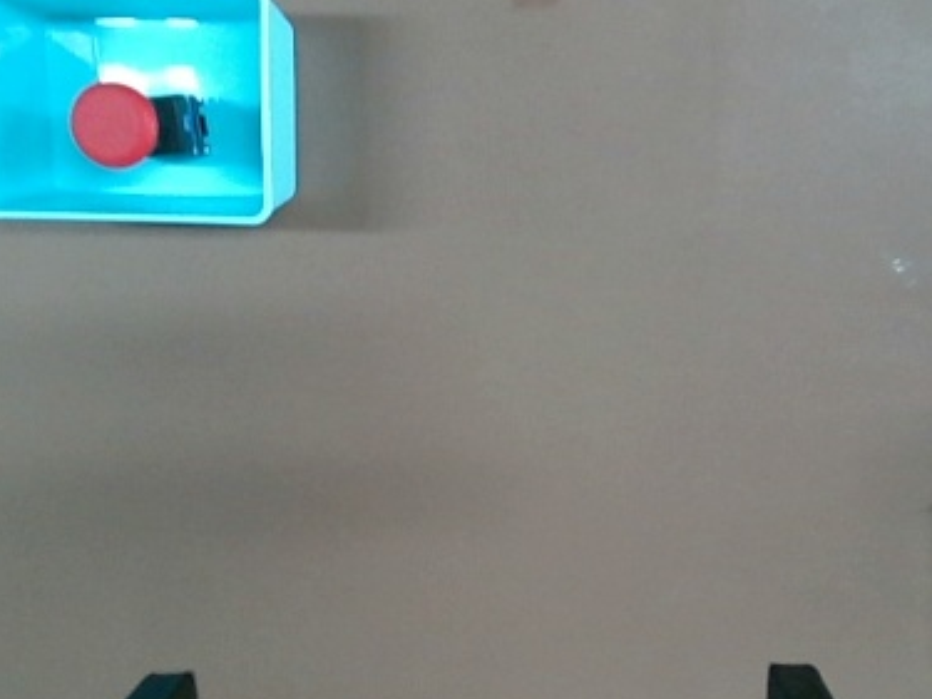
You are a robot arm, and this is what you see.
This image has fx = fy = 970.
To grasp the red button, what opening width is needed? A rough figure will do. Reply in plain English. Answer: Side to side, the width of the red button is about 4 cm.
